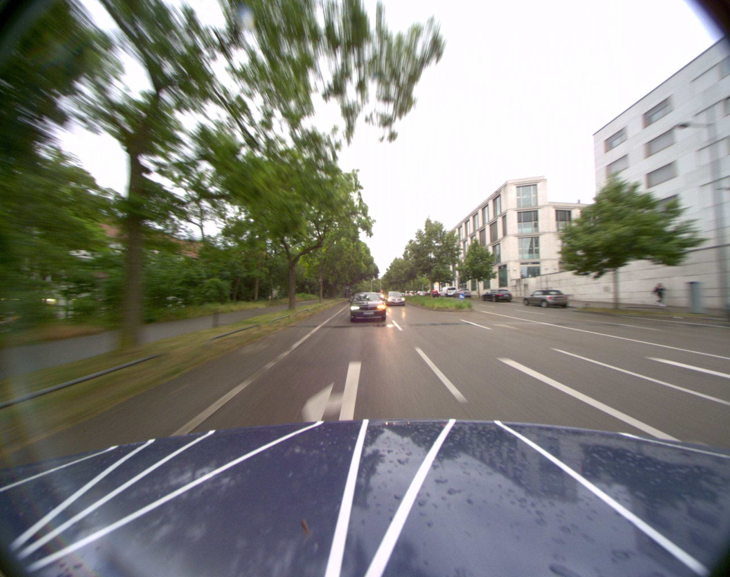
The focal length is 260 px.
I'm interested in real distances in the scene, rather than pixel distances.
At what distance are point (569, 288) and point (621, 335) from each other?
22668 millimetres

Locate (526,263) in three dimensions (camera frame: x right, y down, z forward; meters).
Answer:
(23.60, -4.09, 37.89)

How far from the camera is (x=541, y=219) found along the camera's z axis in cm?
3766

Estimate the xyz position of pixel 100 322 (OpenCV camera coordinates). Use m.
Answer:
(-9.43, 1.11, 9.07)

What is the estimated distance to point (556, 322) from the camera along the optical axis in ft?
40.7

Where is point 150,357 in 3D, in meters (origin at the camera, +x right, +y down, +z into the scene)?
(-4.76, 1.45, 5.66)

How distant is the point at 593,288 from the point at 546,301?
27.1 feet

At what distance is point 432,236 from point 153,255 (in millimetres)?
20741

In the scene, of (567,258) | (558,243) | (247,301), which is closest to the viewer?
(567,258)

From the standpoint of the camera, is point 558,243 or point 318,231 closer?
point 318,231

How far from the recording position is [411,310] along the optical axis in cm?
1902

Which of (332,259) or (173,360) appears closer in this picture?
(173,360)

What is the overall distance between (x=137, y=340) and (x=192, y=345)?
170cm

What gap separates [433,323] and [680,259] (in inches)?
605

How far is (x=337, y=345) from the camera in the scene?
7824 mm

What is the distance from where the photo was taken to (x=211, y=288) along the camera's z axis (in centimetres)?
1725

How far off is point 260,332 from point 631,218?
19912mm

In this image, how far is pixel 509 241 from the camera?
39.0 m

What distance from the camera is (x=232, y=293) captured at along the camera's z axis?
22560mm

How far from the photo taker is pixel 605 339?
8.19 m

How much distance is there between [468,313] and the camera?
16226 mm

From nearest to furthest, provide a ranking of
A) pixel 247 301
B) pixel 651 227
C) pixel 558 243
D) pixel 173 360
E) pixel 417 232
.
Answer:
pixel 173 360, pixel 651 227, pixel 247 301, pixel 417 232, pixel 558 243

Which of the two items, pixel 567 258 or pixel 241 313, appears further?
pixel 567 258
